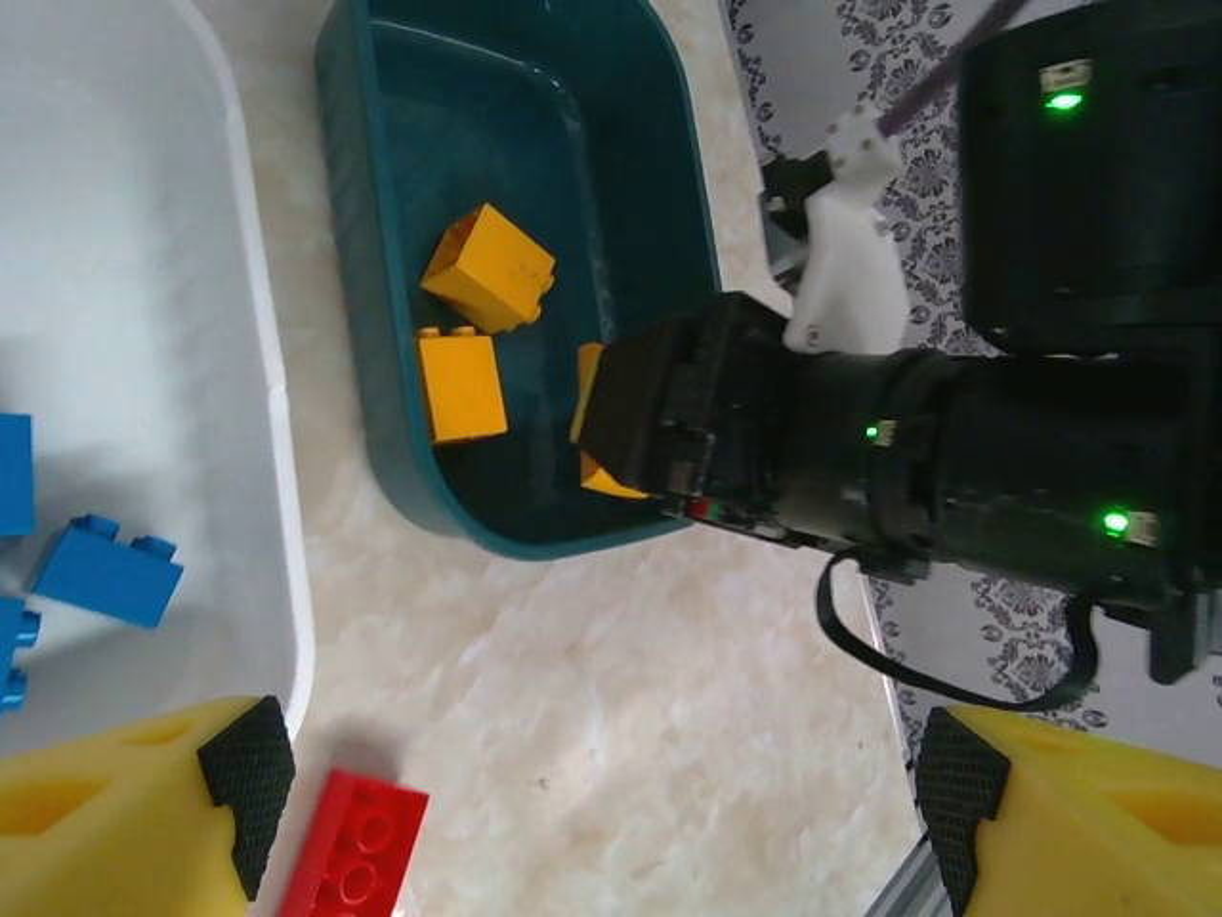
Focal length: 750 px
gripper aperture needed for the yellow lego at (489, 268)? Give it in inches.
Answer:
approximately 2 in
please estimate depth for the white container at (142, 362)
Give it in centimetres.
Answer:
approximately 24 cm
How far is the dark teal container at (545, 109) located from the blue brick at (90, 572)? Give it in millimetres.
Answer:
approximately 288 mm
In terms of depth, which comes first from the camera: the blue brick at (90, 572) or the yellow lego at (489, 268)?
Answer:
the blue brick
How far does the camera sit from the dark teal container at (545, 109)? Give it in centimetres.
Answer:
approximately 37 cm
